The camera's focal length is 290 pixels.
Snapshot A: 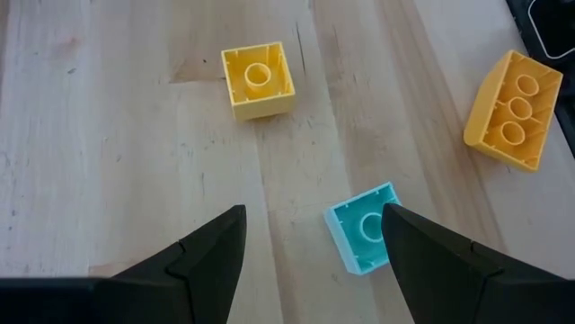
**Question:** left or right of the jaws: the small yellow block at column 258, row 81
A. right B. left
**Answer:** B. left

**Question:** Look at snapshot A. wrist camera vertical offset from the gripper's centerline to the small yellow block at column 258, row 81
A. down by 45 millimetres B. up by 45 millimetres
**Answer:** B. up by 45 millimetres

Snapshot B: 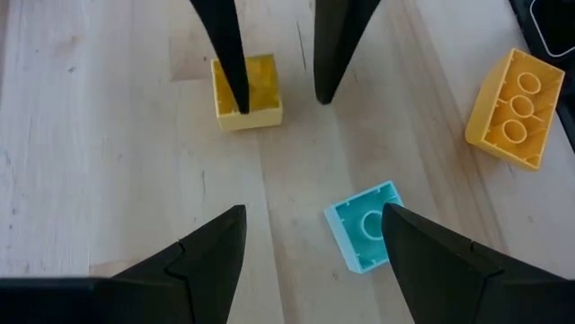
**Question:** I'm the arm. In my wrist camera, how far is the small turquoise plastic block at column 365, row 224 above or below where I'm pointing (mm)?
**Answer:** down by 15 millimetres

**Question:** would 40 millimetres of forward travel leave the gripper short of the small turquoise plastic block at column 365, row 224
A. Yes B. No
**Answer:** B. No

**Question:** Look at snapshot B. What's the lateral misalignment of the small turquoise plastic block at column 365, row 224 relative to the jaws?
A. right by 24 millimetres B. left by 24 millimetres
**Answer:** A. right by 24 millimetres

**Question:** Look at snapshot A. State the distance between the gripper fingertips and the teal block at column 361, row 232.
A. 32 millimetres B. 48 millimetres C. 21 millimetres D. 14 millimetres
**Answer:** A. 32 millimetres

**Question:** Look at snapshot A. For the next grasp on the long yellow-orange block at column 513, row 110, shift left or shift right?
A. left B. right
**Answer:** B. right

